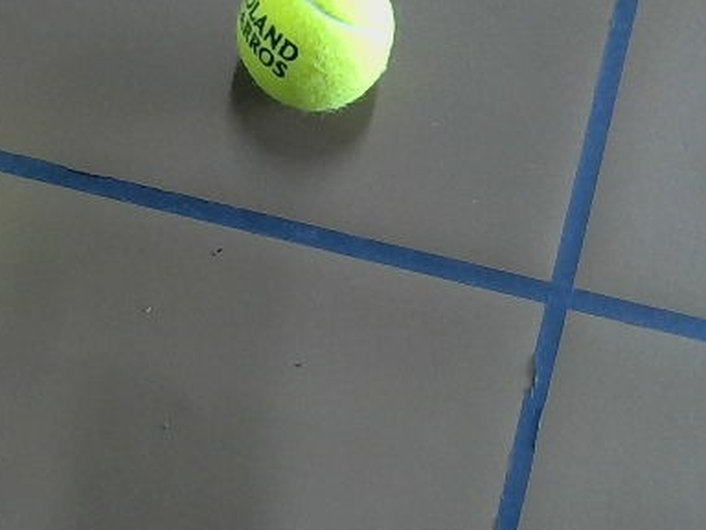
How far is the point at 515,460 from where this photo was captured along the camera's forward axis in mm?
396

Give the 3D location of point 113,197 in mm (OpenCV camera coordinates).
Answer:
(-113, -32, 395)

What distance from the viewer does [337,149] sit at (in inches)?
15.72

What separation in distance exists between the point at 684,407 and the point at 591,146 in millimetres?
127

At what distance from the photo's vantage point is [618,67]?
0.406 meters

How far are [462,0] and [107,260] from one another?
0.681 ft

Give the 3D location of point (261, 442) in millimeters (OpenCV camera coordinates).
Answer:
(-42, 82, 392)

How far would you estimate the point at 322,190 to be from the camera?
0.398 meters

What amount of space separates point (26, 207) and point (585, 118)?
0.266 m

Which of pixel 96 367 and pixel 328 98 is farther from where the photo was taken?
pixel 96 367

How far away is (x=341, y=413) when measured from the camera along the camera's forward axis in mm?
394

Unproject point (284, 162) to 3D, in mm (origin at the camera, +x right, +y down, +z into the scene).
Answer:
(-33, -48, 398)

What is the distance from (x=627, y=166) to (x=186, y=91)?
0.688ft

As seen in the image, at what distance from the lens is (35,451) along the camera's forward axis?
1.273ft

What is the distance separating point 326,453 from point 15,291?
0.164 meters

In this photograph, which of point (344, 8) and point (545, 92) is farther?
point (545, 92)

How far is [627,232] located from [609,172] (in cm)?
2.9

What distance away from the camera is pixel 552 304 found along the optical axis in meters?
0.400

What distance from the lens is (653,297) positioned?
401 mm

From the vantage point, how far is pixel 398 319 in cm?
39.7

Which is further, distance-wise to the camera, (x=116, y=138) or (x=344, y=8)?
(x=116, y=138)
